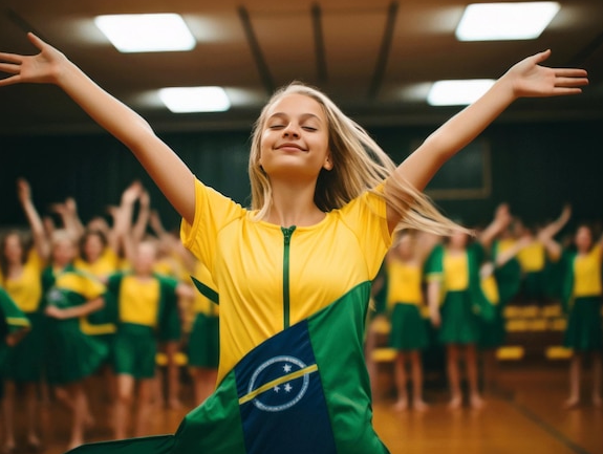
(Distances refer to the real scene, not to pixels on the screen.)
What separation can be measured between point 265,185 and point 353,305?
403mm

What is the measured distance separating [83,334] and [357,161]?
12.2 feet

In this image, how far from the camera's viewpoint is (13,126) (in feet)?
20.0

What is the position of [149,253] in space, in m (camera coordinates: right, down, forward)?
(-1.06, 0.18, 4.99)

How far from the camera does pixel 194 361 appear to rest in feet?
17.2

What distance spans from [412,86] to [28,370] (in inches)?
180

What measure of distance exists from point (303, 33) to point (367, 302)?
452cm

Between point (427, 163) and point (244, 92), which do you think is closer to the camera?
point (427, 163)

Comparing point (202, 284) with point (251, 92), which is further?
point (251, 92)

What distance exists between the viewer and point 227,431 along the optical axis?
4.53ft

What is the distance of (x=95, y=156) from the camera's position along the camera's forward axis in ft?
32.1

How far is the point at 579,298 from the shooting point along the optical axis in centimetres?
611

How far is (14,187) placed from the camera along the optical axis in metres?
9.85

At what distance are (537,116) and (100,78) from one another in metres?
6.81

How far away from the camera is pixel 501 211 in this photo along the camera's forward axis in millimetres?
5759

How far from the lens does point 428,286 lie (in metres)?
6.65

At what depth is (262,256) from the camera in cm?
145

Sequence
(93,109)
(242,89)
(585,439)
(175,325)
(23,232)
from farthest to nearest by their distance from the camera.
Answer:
1. (23,232)
2. (242,89)
3. (175,325)
4. (585,439)
5. (93,109)

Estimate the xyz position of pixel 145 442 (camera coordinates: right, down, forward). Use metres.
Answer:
(-0.33, 0.45, 1.48)

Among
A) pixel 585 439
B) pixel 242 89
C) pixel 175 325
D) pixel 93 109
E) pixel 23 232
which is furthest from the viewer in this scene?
pixel 23 232

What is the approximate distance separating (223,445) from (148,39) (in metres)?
4.59

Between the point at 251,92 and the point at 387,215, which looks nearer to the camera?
the point at 387,215

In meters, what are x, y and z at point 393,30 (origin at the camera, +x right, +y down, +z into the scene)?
(0.74, -1.56, 5.69)
